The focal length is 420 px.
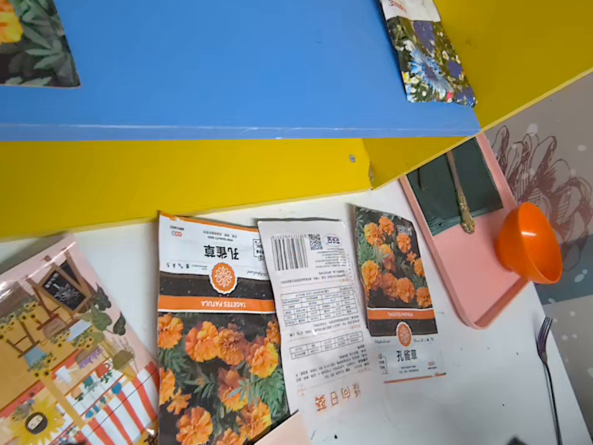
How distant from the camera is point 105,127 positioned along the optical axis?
0.582ft

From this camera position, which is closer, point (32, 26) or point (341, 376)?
point (32, 26)

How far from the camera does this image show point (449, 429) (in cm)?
46.2

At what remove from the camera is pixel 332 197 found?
0.466 metres

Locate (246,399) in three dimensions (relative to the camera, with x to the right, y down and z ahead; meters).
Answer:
(-0.039, 0.128, 0.330)

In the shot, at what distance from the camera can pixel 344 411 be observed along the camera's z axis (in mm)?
381

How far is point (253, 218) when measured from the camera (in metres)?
0.393

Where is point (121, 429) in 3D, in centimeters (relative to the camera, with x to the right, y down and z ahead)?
(-11.2, 12.3, 27.2)

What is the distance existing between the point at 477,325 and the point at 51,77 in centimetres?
52.9

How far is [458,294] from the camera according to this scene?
54.7cm

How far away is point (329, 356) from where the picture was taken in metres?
0.391

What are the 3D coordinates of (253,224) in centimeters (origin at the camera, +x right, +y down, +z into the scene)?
(-4.0, 0.1, 39.1)

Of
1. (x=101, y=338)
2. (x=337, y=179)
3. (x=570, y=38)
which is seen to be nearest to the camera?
(x=101, y=338)

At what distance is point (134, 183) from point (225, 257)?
9.0 cm

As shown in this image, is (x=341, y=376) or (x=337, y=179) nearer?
(x=341, y=376)

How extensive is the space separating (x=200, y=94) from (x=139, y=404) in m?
0.196

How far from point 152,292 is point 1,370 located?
0.100 m

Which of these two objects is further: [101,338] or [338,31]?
[338,31]

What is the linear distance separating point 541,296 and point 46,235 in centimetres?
77.2

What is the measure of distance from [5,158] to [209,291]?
6.34 inches

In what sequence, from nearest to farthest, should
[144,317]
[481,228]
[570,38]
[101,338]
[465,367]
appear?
1. [101,338]
2. [144,317]
3. [570,38]
4. [465,367]
5. [481,228]

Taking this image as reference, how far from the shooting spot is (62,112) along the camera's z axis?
0.167m

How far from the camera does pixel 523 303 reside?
0.648 m
